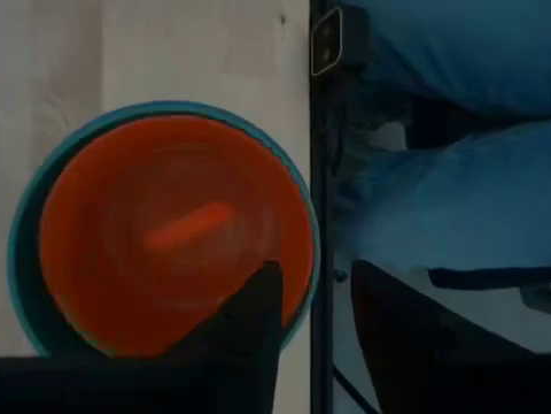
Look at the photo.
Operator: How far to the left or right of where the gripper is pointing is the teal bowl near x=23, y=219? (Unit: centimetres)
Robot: 13.0 left
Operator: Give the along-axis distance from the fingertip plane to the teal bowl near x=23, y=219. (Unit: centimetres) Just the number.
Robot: 6.1
